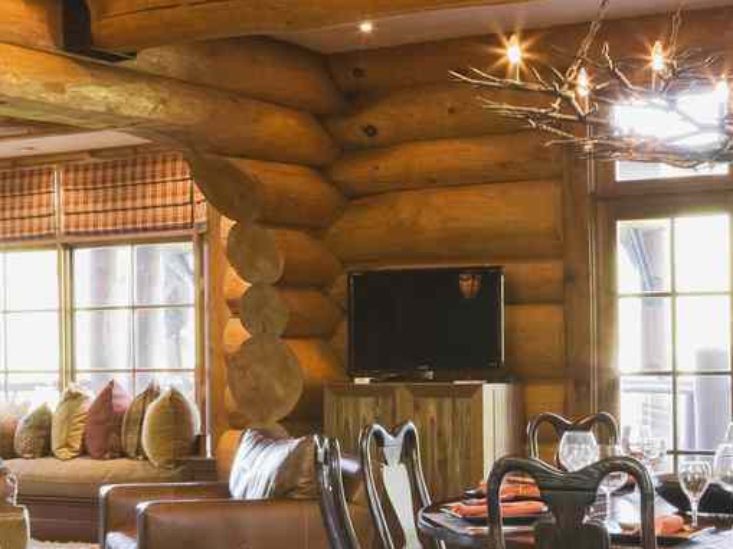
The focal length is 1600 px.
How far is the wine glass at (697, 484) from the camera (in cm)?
494.1
